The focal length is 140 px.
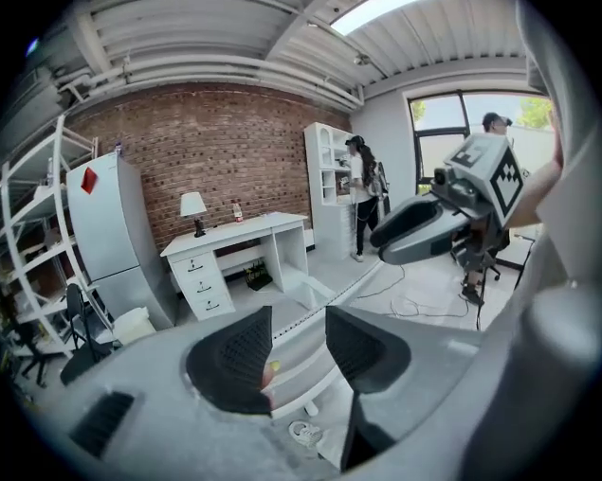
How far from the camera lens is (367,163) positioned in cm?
148.6

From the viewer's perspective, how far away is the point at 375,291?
4.109ft

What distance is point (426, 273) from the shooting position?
1.332 meters

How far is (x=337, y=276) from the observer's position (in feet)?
5.306

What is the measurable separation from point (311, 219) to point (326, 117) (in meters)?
1.834

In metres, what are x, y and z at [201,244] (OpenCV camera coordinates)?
(-0.677, 0.032, 0.864)

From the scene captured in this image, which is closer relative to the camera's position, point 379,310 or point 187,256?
point 187,256

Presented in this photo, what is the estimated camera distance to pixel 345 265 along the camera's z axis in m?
1.814

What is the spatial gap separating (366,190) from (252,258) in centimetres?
160.3

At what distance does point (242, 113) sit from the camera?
4.377ft

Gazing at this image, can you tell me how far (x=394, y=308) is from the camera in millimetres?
1016

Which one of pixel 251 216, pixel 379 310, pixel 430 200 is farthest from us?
pixel 251 216

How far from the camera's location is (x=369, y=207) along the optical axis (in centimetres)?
174.0

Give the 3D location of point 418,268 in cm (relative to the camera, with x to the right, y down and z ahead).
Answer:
(142.7, 34.7, 144.6)

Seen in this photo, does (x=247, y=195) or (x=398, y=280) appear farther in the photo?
(x=247, y=195)

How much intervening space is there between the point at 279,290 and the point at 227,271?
0.703 metres

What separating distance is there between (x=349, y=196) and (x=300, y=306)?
84.04 inches

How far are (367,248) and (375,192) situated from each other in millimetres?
918

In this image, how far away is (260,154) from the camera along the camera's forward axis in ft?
5.276

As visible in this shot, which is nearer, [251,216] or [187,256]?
[187,256]

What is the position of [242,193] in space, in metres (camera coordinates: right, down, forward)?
(-0.711, -0.567, 1.613)

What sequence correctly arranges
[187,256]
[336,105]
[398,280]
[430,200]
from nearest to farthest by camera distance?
[430,200], [187,256], [398,280], [336,105]

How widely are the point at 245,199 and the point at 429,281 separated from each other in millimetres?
2305
